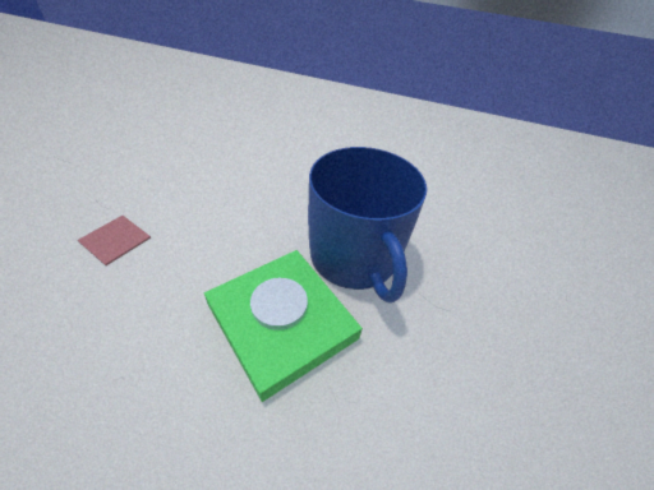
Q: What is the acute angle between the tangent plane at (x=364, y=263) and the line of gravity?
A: Approx. 3 degrees.
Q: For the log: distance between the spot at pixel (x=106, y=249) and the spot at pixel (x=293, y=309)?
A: Approx. 192 millimetres.
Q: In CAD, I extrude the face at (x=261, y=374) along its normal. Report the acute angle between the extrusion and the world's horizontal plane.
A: Approx. 90 degrees.
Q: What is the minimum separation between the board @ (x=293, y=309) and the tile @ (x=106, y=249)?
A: Approx. 100 millimetres.
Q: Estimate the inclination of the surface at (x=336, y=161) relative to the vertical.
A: Approx. 0 degrees.
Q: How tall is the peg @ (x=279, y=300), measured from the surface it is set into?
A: Approx. 7 millimetres.
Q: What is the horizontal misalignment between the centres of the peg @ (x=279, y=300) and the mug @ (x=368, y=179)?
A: Approx. 99 millimetres.
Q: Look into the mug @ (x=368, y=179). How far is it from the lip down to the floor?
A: Approx. 82 millimetres.
